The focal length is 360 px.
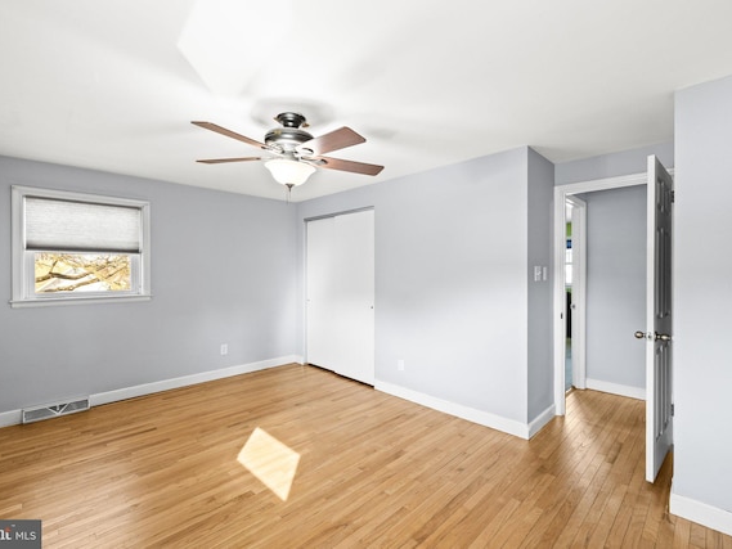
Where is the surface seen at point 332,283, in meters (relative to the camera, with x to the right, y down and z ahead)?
(-0.46, 0.12, 4.93)

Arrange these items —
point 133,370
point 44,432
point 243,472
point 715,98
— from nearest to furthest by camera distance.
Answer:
1. point 715,98
2. point 243,472
3. point 44,432
4. point 133,370

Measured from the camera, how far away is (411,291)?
3882 mm

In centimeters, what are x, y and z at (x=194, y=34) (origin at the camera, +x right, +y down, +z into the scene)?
(-73, -103, 155)

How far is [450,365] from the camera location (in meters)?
3.52

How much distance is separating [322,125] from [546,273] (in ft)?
7.74

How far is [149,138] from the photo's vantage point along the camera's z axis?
2.80 meters

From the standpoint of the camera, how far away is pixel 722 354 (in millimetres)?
1959

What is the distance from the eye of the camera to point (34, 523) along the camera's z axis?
197 centimetres

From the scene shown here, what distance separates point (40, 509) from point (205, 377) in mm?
2400

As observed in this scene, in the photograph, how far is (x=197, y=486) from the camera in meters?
2.32

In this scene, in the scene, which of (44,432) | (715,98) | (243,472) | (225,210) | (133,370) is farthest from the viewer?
(225,210)

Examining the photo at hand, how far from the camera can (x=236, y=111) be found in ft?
7.53

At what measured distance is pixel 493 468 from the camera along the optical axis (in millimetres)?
2563

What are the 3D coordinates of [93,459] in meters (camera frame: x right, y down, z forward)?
(-2.01, 1.36, 2.66)

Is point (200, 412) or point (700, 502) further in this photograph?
point (200, 412)

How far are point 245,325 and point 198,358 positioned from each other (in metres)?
0.69

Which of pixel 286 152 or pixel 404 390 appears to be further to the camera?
pixel 404 390

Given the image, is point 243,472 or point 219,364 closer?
point 243,472

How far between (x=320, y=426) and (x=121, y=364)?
7.62 feet

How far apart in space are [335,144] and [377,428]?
239cm

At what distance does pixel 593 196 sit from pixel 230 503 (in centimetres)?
460

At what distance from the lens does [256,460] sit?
8.70ft
